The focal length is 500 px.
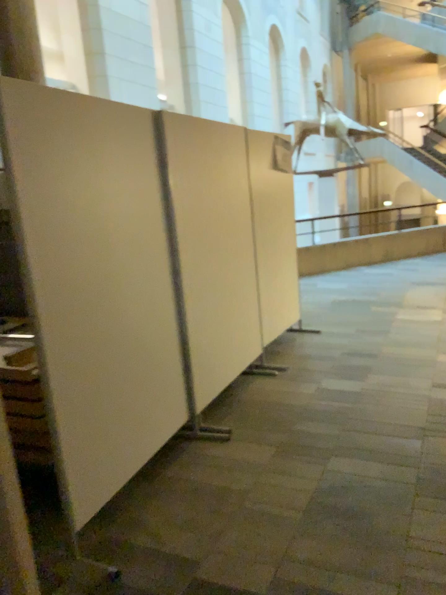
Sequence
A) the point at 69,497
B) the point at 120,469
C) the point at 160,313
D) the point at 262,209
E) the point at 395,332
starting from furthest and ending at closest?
1. the point at 395,332
2. the point at 262,209
3. the point at 160,313
4. the point at 120,469
5. the point at 69,497

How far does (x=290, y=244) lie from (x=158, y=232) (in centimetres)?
235

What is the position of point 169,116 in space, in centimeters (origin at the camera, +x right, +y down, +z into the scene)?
(-31, -102, 284)

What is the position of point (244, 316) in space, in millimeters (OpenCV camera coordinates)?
(155, 158, 3883)

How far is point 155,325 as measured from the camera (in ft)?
8.95

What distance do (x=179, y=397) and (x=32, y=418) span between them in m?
0.86

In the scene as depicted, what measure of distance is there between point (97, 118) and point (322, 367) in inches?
104

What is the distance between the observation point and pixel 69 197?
81.6 inches

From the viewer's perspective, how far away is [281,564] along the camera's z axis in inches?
78.5

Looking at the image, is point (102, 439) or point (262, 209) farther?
point (262, 209)

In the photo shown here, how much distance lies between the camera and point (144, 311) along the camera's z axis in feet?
8.59

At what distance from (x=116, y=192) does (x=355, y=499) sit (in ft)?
6.04

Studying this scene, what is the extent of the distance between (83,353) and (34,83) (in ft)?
3.60

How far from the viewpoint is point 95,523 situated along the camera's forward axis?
7.66 ft

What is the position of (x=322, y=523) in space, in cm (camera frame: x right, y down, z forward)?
(44, 100, 221)

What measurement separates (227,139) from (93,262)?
70.4 inches

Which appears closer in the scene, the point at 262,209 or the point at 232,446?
the point at 232,446

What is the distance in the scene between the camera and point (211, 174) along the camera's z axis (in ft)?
10.9

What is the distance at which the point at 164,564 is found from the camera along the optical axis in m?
2.04

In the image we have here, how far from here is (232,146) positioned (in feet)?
12.1

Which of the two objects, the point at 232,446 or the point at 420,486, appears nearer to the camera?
the point at 420,486

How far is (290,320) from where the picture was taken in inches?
194

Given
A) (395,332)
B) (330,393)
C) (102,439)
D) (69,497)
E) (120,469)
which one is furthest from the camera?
(395,332)
